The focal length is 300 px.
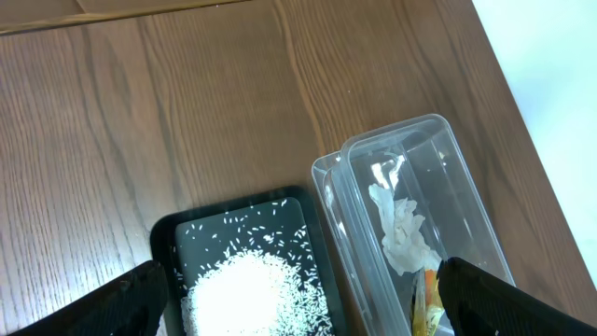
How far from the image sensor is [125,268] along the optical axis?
1.139 ft

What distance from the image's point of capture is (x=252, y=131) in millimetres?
408

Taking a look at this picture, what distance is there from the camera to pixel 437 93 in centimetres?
47.9

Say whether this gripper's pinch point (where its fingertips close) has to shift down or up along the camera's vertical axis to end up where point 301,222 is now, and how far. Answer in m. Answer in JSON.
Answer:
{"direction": "down", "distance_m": 0.036}

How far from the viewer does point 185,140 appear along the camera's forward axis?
0.390 metres

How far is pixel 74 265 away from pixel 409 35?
56.6 cm

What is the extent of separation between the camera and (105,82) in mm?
386

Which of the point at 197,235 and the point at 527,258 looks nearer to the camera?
the point at 197,235

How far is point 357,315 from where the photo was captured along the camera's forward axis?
1.253ft

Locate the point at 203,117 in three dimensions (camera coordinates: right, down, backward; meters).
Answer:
(-0.128, -0.068, -0.400)

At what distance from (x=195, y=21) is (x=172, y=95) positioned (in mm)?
118

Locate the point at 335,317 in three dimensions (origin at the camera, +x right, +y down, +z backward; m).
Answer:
(0.043, 0.185, -0.375)

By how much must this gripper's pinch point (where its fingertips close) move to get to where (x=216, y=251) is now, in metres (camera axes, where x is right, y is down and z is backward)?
(-0.100, 0.067, -0.271)

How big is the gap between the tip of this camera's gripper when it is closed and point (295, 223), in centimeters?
29.8

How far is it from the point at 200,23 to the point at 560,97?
0.536 meters

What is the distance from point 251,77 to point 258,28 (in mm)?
81

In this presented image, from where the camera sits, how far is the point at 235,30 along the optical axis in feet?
1.424

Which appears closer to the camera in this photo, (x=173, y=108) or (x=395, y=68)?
(x=173, y=108)

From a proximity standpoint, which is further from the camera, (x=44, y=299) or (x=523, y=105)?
(x=523, y=105)

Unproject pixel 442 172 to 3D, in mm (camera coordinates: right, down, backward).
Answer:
(174, 4, -370)

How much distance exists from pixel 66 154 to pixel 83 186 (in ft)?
0.147

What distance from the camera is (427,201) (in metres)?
0.414

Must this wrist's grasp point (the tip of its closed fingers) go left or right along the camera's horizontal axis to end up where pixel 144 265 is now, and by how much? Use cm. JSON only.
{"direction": "left", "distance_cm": 4.3}

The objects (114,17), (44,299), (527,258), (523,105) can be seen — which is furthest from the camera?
(523,105)

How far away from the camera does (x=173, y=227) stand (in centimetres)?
36.3

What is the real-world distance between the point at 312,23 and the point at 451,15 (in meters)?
0.253

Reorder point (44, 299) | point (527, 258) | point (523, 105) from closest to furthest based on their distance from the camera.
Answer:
point (44, 299), point (527, 258), point (523, 105)
